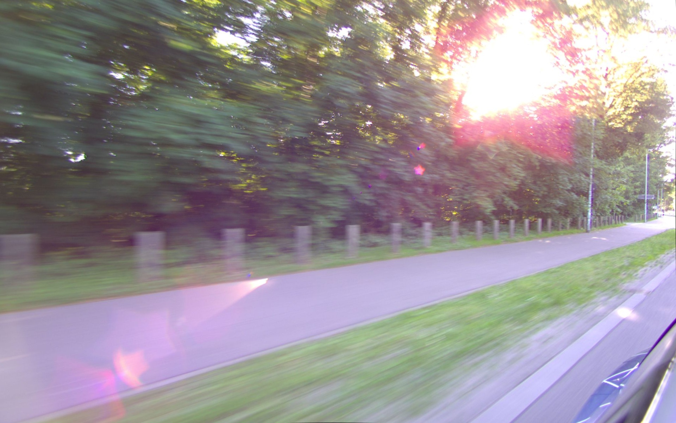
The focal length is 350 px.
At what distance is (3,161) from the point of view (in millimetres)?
11112

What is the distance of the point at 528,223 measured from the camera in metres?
19.5

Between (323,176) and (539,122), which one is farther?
(539,122)

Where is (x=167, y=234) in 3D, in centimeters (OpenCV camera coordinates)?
(-372, 59, 781)

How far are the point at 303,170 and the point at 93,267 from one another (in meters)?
4.88

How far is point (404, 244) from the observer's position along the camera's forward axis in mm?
11574

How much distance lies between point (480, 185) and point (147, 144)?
1285 cm

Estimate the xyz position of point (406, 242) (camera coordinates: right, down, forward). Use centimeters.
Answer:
(244, 113, 1171)

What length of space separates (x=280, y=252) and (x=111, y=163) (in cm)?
431

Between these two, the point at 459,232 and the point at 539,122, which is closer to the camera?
the point at 459,232

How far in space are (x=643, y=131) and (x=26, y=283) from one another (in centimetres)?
3666

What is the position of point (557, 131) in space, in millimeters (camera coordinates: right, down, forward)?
(11769, -3836, 18328)

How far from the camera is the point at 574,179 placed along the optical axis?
19974 mm

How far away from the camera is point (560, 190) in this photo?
18253 mm

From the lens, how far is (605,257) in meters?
10.3

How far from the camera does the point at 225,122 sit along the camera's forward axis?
6.59 m

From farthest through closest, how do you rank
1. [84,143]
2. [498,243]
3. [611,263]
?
[498,243]
[611,263]
[84,143]

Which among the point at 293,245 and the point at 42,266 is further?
the point at 293,245

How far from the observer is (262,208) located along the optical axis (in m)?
9.95

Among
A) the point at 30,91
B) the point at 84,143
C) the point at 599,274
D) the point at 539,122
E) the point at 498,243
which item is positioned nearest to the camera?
the point at 30,91

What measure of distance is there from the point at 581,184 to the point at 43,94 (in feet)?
76.9

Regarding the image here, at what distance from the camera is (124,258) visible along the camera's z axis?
708 centimetres

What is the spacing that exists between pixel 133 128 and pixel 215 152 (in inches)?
60.8
